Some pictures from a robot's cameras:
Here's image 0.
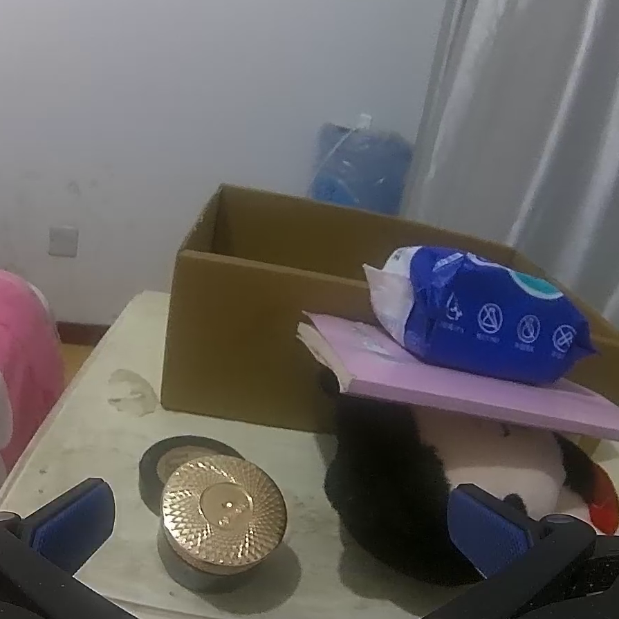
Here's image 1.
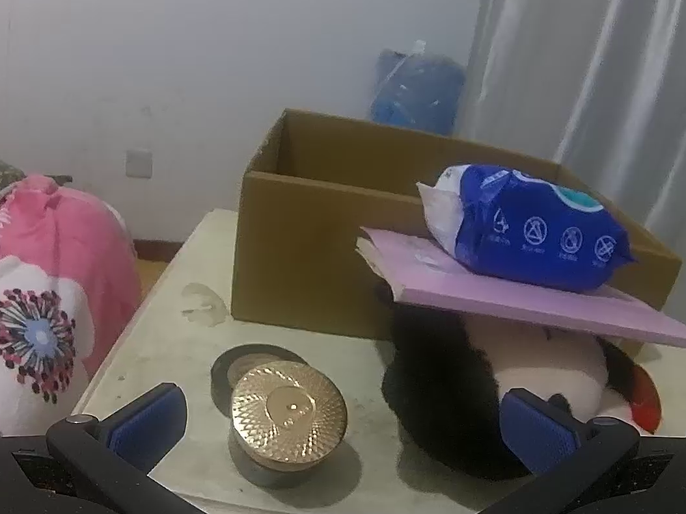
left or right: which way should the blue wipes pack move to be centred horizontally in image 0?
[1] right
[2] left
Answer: [2]
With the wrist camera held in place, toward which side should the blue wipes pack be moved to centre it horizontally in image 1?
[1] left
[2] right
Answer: [1]
